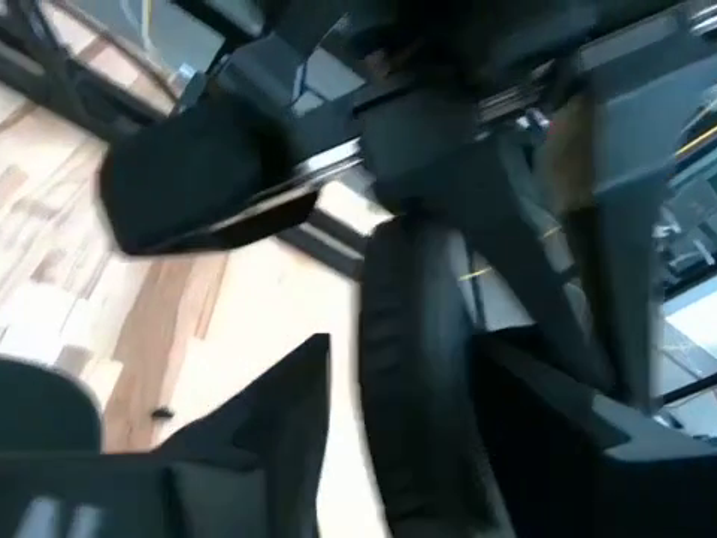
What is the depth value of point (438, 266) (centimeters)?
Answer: 9.9 cm from the camera.
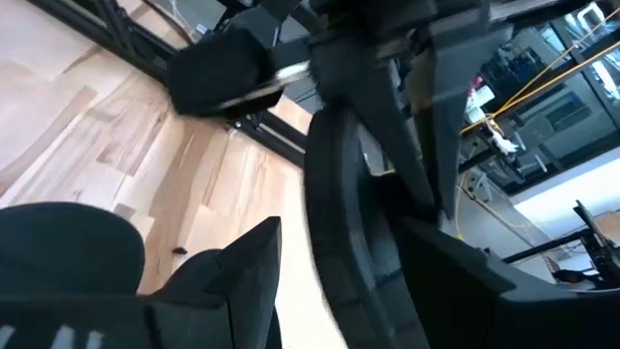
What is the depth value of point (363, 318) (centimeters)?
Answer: 11.8 cm from the camera.
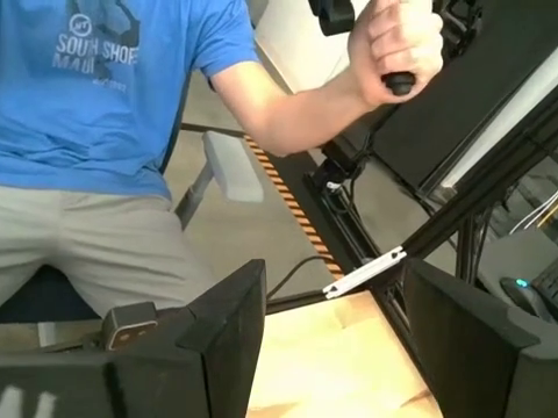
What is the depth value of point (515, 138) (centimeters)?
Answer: 49.5 cm from the camera.
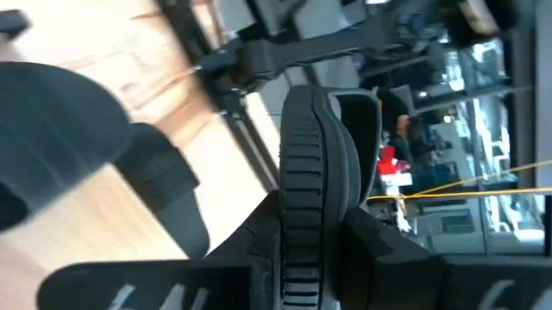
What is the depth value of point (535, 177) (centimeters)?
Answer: 340.0 cm from the camera.
